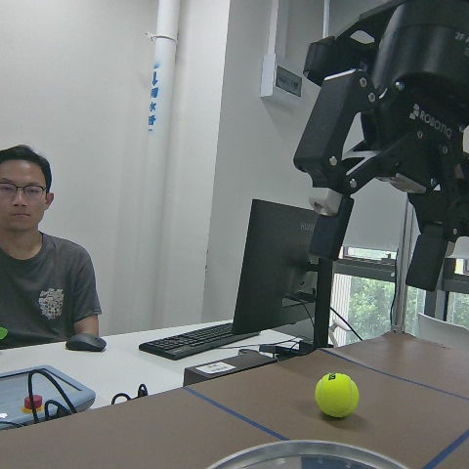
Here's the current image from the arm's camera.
The tennis ball has a width of 2.7 inches.
The tennis ball lies at roughly 27.1 inches from the camera.
